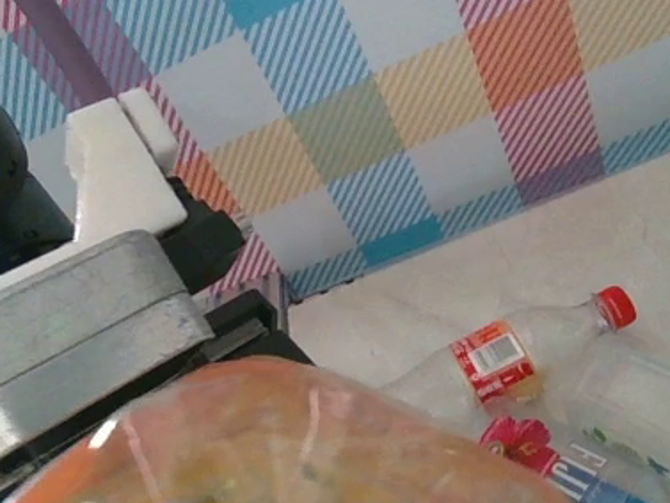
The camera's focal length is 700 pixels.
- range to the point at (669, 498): 40 centimetres
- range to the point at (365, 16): 60 centimetres
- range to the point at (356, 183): 71 centimetres
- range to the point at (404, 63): 63 centimetres
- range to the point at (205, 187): 69 centimetres
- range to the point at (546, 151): 71 centimetres
